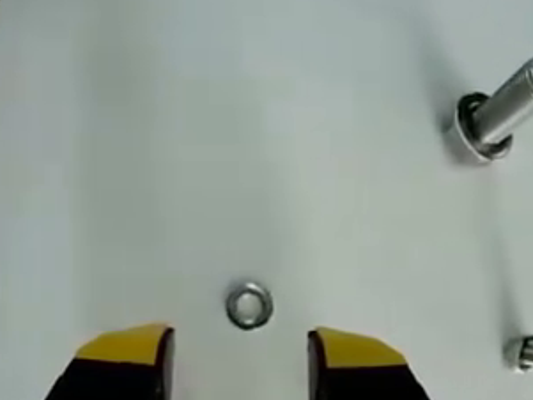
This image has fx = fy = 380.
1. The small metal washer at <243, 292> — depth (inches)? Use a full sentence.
From where the picture was taken, the small metal washer at <243, 292> is about 5.8 in away.
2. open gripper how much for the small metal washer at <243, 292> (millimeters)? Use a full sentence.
To fit around the small metal washer at <243, 292>, the fingers should spread 19 mm.
